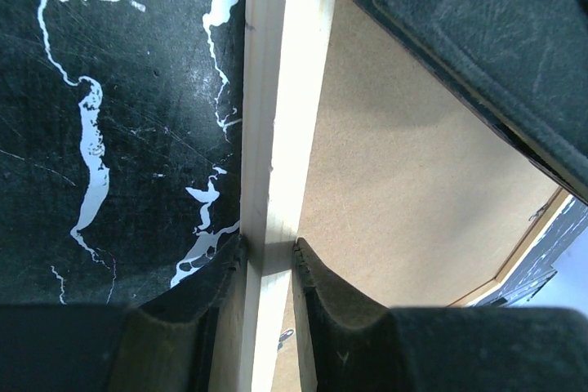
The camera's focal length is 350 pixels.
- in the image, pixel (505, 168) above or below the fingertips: Above.
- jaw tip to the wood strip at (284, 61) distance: 0.078 m.
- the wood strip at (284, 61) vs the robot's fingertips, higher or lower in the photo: Higher.
